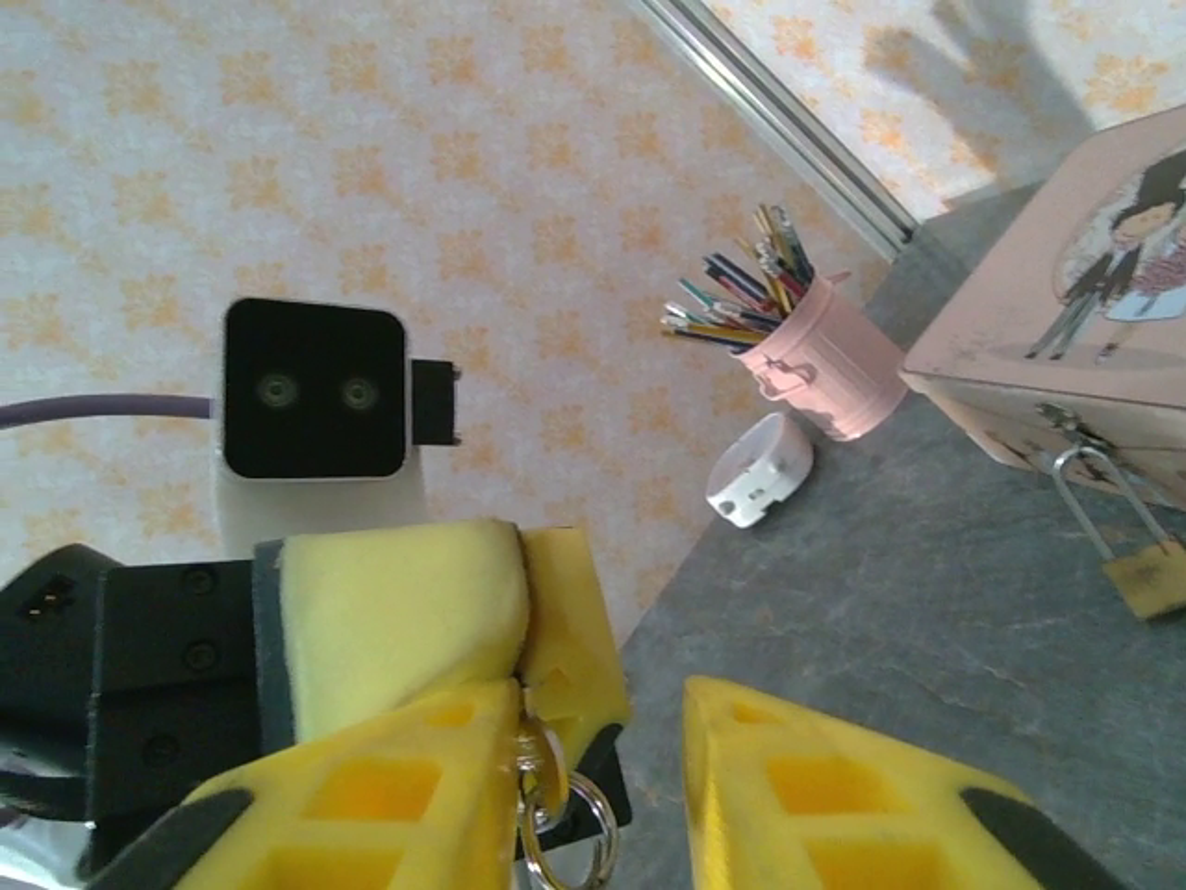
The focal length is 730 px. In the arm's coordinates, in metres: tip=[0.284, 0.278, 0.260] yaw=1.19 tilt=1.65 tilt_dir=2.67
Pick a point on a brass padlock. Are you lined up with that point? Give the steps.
Brass padlock: at (1146, 575)
Going straight down, the gripper lands at: (603, 711)
Gap right in the image ≈ 0.082 m
Gap up in the image ≈ 0.182 m
Image right, in the arm's axes = (cos(yaw), sin(yaw)) = (cos(1.19), sin(1.19)) = (0.372, 0.928)
Image up, in the arm's axes = (-sin(yaw), cos(yaw)) = (-0.928, 0.372)
Move = gap right · image right + gap up · image up = 0.082 · (0.372, 0.928) + 0.182 · (-0.928, 0.372) = (-0.138, 0.144) m
Goal = tip + move = (0.284, 0.278) + (-0.138, 0.144) = (0.146, 0.422) m
Length of the move = √((-0.138)² + 0.144²) = 0.199 m
Lined up (within 0.02 m)? 0.199 ≥ 0.02, so no
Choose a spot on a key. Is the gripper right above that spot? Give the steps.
Key: at (543, 764)
Going straight down, the gripper lands at: (603, 711)
Gap right in the image ≈ -0.019 m
Gap up in the image ≈ 0.010 m (measured parallel to the ground, though from here the point appears below the landing spot)
Image right, in the arm's axes = (cos(yaw), sin(yaw)) = (cos(1.19), sin(1.19)) = (0.372, 0.928)
Image up, in the arm's axes = (-sin(yaw), cos(yaw)) = (-0.928, 0.372)
Move = gap right · image right + gap up · image up = -0.019 · (0.372, 0.928) + 0.010 · (-0.928, 0.372) = (-0.016, -0.014) m
Goal = tip + move = (0.284, 0.278) + (-0.016, -0.014) = (0.268, 0.264) m
Length of the move = √((-0.016)² + (-0.014)²) = 0.021 m
Lined up (within 0.02 m)? 0.021 ≥ 0.02, so no
